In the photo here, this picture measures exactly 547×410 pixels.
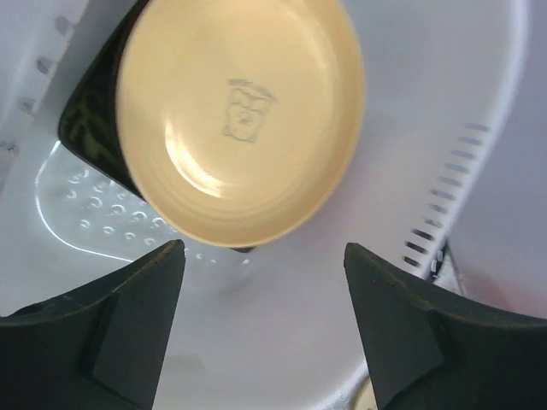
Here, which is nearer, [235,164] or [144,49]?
[144,49]

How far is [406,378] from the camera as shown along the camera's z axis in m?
0.08

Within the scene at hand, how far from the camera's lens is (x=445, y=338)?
65 mm

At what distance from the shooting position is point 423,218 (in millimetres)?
269

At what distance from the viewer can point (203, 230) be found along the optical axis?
24.7 cm

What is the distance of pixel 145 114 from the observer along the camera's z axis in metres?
0.20

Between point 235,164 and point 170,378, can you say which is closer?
point 170,378

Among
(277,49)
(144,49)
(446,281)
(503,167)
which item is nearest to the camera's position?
(144,49)

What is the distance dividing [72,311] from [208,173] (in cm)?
18.4

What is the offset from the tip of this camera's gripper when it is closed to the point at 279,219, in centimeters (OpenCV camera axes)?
(1.2, -0.9, 13.1)

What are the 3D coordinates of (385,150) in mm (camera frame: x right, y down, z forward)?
(106, -51, 298)

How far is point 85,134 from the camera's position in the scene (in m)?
0.20

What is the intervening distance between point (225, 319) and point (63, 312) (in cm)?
24.0

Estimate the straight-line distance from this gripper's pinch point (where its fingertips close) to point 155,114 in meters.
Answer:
0.12

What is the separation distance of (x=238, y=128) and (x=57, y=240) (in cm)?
15.5

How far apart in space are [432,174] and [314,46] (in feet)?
0.46

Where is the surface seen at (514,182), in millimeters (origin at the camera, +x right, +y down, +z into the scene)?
(317, -33, 424)

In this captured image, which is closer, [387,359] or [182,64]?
[387,359]

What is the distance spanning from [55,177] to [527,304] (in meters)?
0.83

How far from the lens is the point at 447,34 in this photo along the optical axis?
25.1 centimetres

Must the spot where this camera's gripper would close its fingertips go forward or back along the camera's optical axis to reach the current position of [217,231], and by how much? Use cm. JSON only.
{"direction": "forward", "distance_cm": 10.6}

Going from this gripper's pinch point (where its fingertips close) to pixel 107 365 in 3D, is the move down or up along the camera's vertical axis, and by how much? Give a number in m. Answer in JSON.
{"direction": "down", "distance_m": 0.020}

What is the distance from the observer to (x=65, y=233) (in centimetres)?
24.2

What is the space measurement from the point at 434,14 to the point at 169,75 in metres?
0.20

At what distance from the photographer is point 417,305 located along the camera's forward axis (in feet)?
0.26

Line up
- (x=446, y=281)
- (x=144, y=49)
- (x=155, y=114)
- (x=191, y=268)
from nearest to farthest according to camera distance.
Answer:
(x=144, y=49) → (x=155, y=114) → (x=191, y=268) → (x=446, y=281)

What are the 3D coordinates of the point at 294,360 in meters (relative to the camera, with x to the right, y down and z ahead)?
(0.022, 0.121, 0.264)
